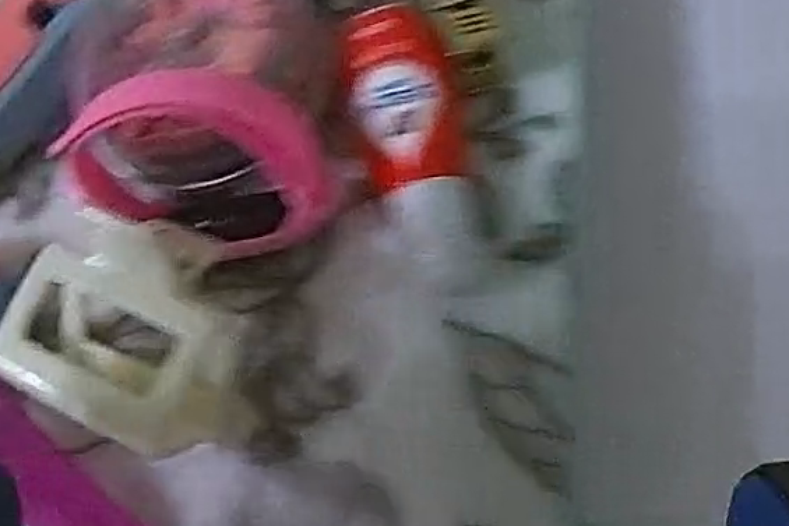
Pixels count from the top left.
Does hugging the left side of the frame give less or more clearance from the white clip than hugging the right side? Format: JSON
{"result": "less"}

Once the picture is given a quarter turn to the left, is the white clip positioned higher or lower than the orange glue bottle at pixel column 402, row 102? Format: JSON
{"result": "lower"}

If this photo were flipped upside down, would the orange glue bottle at pixel column 402, row 102 appear below the white clip? Format: JSON
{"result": "yes"}

